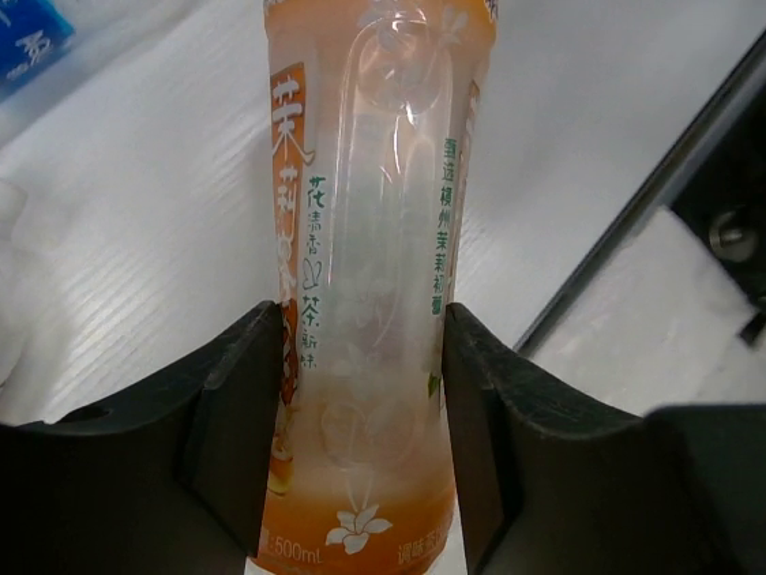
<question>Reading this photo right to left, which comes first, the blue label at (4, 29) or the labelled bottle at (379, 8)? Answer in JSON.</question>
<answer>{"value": "the labelled bottle"}</answer>
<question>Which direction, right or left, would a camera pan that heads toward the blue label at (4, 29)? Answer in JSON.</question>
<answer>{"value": "left"}</answer>
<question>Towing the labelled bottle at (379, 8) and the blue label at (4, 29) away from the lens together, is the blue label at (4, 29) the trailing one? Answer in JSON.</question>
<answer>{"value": "no"}</answer>
